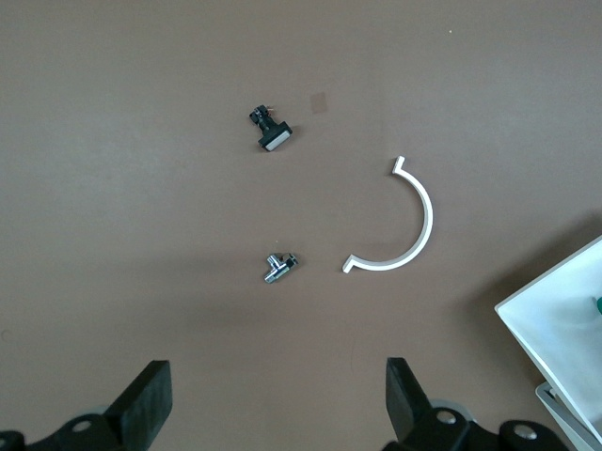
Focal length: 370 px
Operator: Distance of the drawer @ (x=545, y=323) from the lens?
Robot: 518 mm.
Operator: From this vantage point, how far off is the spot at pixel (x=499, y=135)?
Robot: 536 mm.
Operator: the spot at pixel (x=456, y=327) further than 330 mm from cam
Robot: Yes.
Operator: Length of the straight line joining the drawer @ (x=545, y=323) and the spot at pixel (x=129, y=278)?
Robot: 653 mm.
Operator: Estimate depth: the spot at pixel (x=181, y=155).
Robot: 583 mm.
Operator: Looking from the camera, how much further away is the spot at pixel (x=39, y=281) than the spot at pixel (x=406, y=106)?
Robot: 92 mm.
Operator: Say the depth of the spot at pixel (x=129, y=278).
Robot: 618 mm.
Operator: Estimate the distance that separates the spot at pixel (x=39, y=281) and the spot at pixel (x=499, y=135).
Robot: 795 mm.
